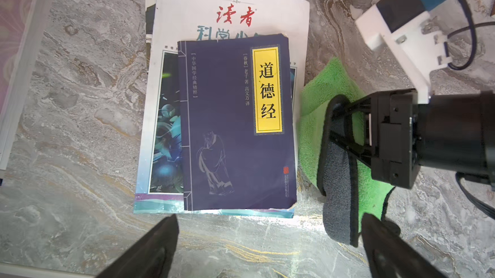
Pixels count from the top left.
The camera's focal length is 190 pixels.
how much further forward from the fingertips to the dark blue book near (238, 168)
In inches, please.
4.2 in.
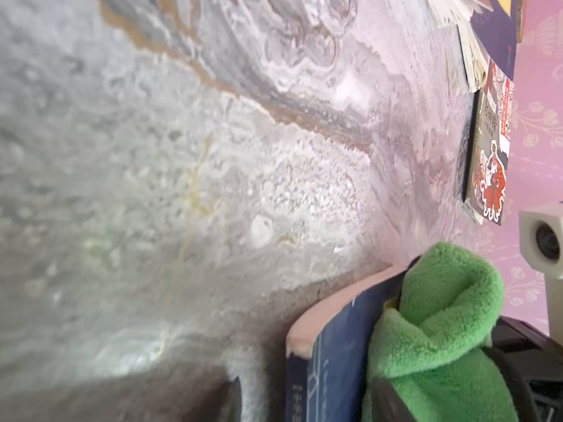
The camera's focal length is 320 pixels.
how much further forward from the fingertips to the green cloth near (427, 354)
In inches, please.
1.4 in.
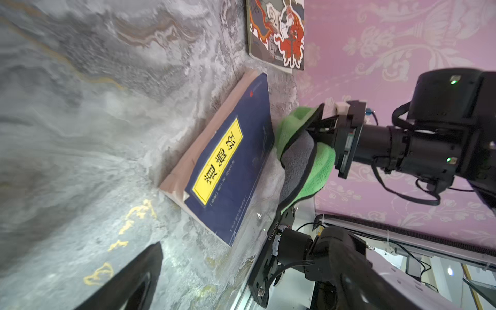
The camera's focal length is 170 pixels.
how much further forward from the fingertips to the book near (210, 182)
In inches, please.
3.6 in.
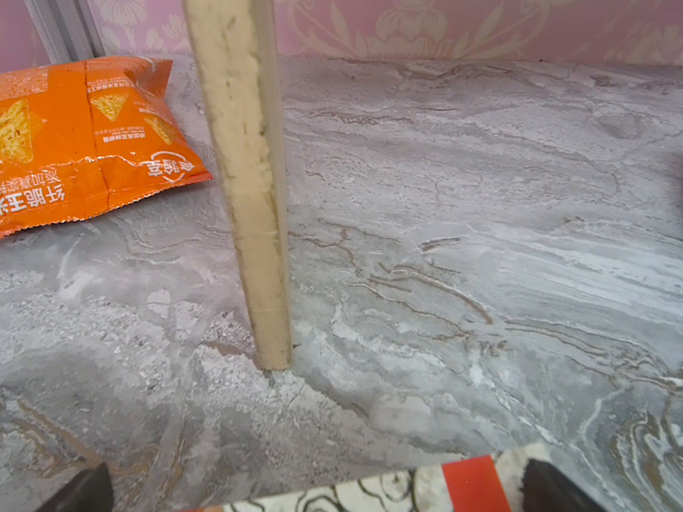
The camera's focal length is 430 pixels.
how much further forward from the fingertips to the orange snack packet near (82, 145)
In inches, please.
6.7 in.
